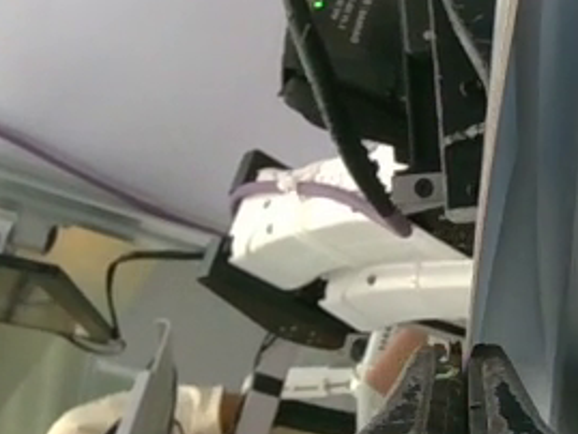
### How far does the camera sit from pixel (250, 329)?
Around 90.1 cm

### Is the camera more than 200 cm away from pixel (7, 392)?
Yes

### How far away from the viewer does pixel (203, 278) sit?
Around 58.9 cm

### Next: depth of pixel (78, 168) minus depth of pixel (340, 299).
Around 29.6 cm

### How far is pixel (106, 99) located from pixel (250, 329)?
Around 24.4 cm

